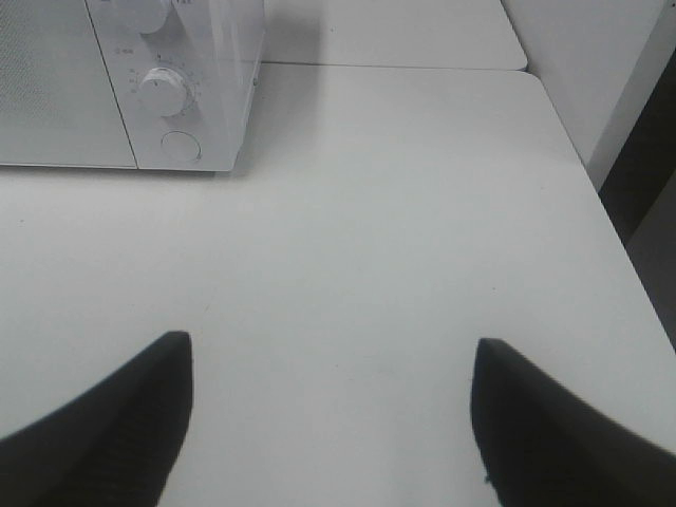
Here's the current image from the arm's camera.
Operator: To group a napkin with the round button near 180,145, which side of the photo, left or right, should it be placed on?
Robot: Left
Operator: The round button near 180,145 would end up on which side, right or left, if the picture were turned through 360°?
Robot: Left
